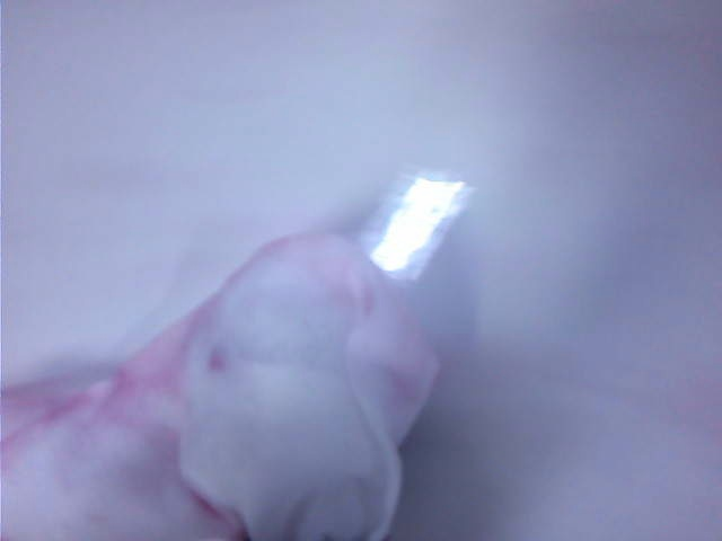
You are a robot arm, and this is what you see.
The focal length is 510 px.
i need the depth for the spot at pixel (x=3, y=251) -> Approx. 11.9 centimetres.
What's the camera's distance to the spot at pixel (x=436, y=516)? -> Approx. 10.9 centimetres.
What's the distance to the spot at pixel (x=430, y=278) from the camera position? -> Approx. 11.3 centimetres.
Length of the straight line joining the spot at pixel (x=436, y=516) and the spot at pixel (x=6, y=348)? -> Approx. 10.6 centimetres.
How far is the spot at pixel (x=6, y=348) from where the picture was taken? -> Approx. 12.1 centimetres.
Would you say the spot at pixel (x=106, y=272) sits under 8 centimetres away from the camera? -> No.
